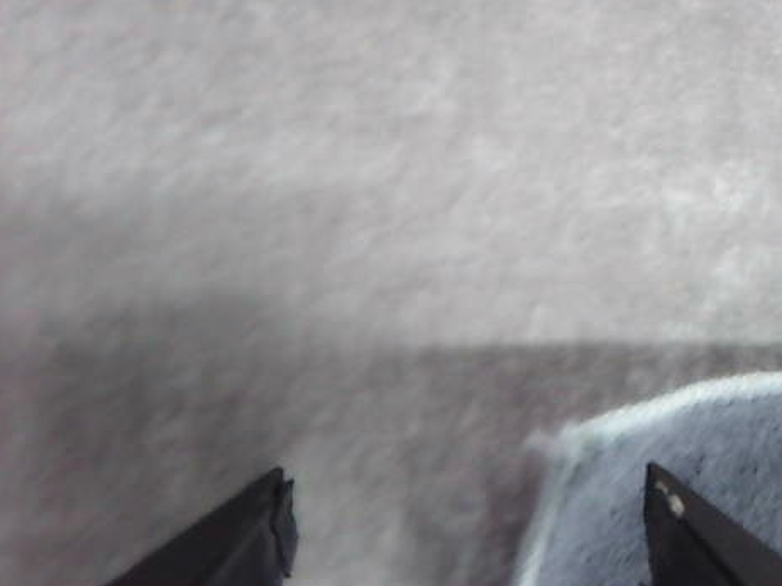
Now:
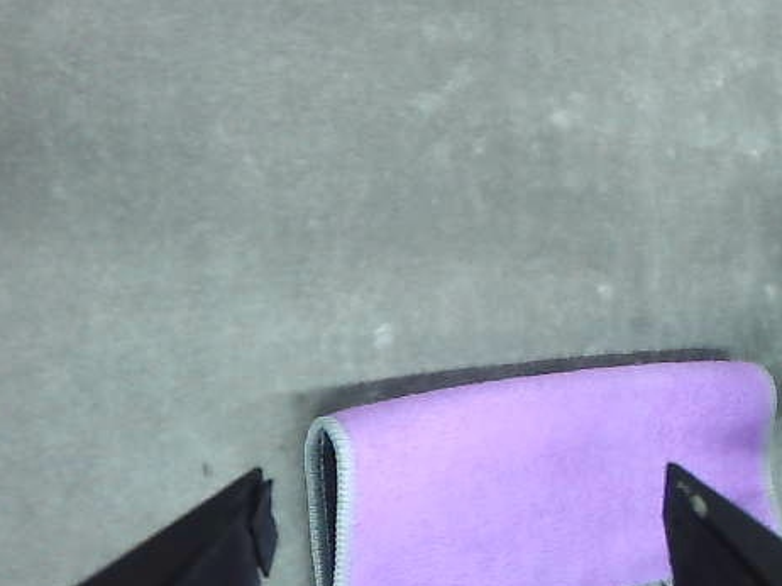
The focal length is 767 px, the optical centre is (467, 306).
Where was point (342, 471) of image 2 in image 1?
out of view
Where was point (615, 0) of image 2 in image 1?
out of view
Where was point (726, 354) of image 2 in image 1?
out of view
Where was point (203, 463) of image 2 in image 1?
out of view
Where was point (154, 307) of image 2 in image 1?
out of view
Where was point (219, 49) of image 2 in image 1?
[297, 296]
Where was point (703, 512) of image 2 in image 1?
on the gripper
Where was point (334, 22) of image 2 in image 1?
[518, 207]
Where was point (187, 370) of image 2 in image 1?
out of view
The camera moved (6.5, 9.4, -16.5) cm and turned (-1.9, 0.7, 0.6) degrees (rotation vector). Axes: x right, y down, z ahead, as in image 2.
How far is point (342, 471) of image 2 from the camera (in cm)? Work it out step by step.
Match in image 1: out of view, so can't triangulate
Depth by eye: about 28.1 cm
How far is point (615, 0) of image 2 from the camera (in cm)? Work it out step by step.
Match in image 1: out of view, so can't triangulate
Depth by eye: about 41.2 cm
